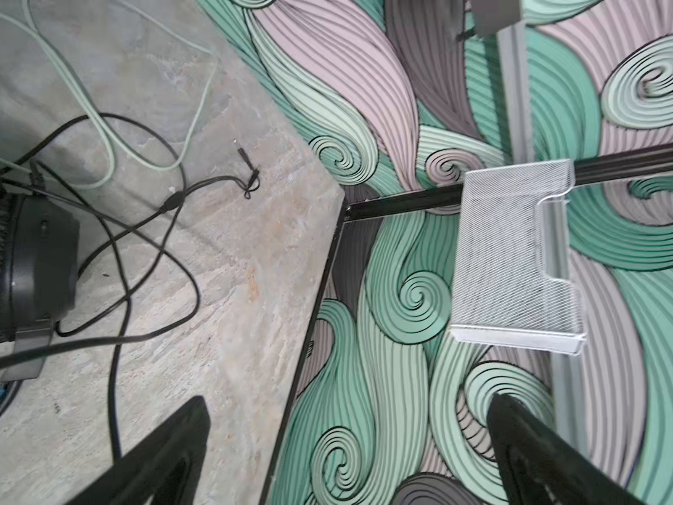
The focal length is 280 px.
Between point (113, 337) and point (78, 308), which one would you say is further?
point (113, 337)

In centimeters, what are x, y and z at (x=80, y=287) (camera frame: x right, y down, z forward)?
(-25.7, 3.3, 30.0)

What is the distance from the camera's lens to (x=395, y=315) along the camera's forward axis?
1.833 ft

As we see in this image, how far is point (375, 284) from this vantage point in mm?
618

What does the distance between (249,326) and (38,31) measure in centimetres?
38.5

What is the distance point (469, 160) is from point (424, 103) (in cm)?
14.3

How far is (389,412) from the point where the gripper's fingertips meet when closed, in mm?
444

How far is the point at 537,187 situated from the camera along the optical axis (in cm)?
42.3

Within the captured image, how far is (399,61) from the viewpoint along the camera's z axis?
17.13 inches

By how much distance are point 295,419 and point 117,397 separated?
336 mm

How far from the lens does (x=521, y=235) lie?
408 mm

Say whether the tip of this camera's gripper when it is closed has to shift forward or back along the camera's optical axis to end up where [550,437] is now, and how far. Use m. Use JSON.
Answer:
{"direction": "back", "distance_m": 0.033}

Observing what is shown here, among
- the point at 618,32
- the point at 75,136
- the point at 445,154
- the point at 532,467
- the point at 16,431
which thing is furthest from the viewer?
the point at 445,154

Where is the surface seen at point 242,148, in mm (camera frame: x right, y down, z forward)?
(-151, -160, 468)

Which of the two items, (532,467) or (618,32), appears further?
(618,32)

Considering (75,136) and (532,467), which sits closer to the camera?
(532,467)

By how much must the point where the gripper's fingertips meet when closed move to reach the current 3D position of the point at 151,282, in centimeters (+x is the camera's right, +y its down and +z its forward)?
(-22.4, -1.6, 25.5)

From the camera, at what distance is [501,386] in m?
0.41

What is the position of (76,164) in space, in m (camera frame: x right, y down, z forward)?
(-0.266, -0.085, 0.303)

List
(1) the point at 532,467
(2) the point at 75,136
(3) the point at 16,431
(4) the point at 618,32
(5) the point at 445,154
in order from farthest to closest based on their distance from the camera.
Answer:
1. (5) the point at 445,154
2. (4) the point at 618,32
3. (2) the point at 75,136
4. (3) the point at 16,431
5. (1) the point at 532,467

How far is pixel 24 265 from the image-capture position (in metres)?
0.20

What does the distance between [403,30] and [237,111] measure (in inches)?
10.90

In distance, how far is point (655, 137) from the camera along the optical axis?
0.41m

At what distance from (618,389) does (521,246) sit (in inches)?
7.74

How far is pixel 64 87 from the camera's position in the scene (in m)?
0.30

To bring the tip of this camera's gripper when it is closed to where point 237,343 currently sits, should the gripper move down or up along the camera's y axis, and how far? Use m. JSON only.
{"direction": "down", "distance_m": 0.079}
